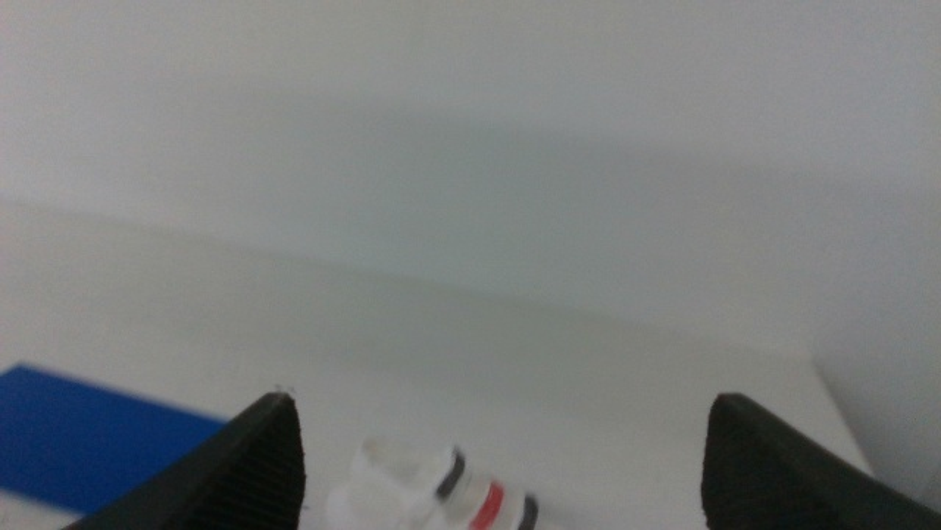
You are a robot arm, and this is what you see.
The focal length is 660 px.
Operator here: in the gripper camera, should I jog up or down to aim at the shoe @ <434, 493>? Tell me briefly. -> Down from the camera's view.
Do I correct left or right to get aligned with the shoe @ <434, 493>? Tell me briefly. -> Going by the photo, left.
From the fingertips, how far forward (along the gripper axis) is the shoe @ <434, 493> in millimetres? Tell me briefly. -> Estimated 192 millimetres.
